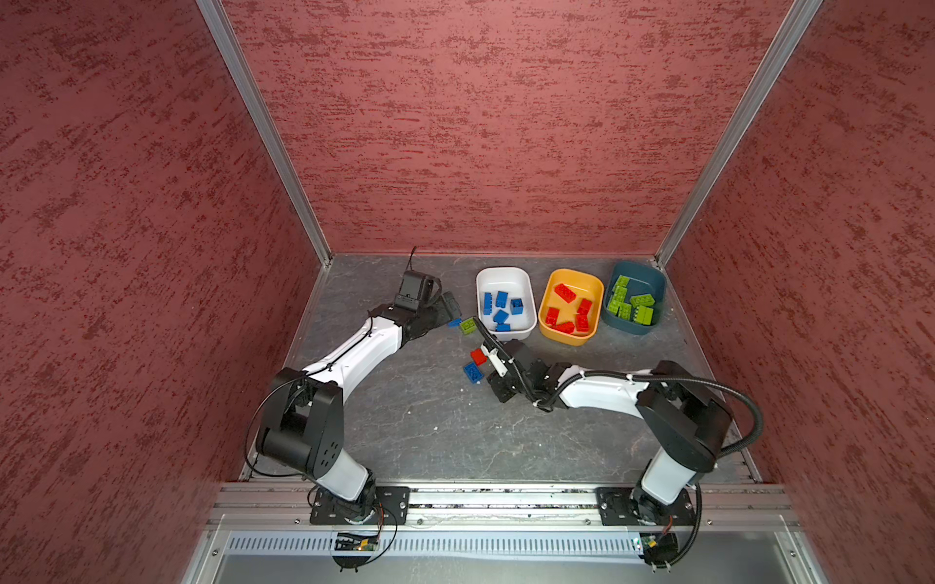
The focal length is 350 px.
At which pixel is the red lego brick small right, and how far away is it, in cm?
(562, 290), 112.2 cm
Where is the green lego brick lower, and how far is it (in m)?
(619, 296), 1.082 m
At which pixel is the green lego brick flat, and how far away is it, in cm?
(643, 300), 109.6 cm
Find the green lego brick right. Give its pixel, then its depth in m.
(621, 288), 1.107 m
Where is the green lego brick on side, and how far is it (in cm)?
(644, 315), 104.4 cm
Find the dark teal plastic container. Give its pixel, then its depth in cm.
(634, 293), 109.2 cm
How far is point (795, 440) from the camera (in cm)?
75.4
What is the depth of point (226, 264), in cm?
78.4
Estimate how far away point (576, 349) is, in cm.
100.3
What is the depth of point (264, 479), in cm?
80.4
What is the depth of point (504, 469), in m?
0.806
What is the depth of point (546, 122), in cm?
89.9
